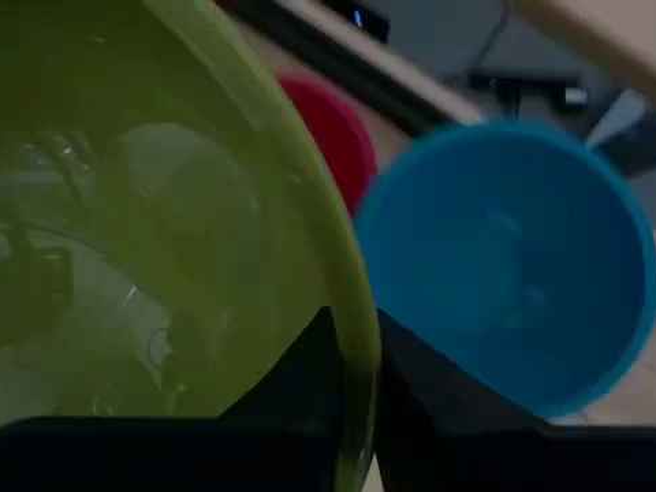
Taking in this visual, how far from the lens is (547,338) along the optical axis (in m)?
0.241

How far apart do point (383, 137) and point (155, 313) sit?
7.82 inches

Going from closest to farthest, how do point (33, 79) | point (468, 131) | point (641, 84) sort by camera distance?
1. point (33, 79)
2. point (468, 131)
3. point (641, 84)

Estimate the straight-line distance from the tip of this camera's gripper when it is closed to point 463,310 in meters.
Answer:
0.161

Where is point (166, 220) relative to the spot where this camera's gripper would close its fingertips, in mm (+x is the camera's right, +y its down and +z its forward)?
(-58, -27, 33)

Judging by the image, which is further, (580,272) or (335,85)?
(335,85)

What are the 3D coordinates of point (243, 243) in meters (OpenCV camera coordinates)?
(-0.025, -0.001, 0.131)

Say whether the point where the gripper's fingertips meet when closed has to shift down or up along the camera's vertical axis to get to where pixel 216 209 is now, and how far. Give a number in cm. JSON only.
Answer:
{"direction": "up", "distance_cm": 3.0}

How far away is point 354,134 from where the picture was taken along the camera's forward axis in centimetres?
24.5

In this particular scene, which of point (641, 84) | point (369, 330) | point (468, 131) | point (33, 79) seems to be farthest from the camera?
point (641, 84)

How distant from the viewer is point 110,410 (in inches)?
5.76

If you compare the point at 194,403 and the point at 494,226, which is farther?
the point at 494,226

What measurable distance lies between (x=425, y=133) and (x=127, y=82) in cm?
20.5

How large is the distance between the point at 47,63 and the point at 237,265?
8.1cm

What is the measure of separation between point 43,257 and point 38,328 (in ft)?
0.083

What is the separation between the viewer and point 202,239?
0.454 ft

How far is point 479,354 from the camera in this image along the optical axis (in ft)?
0.790

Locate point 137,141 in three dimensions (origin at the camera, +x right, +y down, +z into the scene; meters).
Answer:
(-0.060, -0.033, 0.138)

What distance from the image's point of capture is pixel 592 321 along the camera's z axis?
23.4 cm

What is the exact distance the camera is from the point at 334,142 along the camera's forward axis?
0.254m

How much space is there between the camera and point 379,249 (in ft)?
0.732

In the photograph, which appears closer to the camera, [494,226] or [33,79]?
[33,79]

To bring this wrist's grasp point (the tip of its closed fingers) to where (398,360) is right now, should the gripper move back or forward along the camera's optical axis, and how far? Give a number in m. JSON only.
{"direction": "back", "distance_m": 0.031}

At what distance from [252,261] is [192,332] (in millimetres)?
35

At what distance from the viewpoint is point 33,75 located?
5.01 inches

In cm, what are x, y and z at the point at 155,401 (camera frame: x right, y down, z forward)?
(-5.7, 5.1, 14.4)

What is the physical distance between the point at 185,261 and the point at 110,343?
4.1 centimetres
